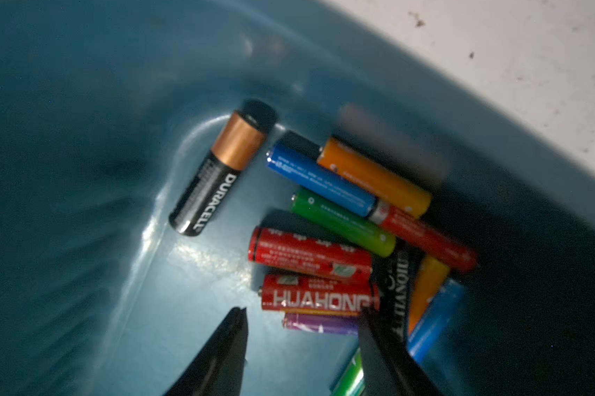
Measure how far the blue battery at 292,164 and the black-and-copper battery at 241,138 are from each other. I need it in centimetres.
Answer: 2.0 centimeters
How long is the blue battery at 292,164 from one end to the other? I need it in centimetres.
Answer: 4.2 centimeters
Please work out how wide the black-and-copper battery at 241,138 is. I need it in centimetres.
Answer: 1.3 centimeters
How far into the scene is the blue battery at 292,164, counting from the camera? I need it in centimetres.
Answer: 8.5 centimeters
What length does the black-and-copper battery at 241,138 have? I need it in centimetres.
Answer: 5.6 centimeters
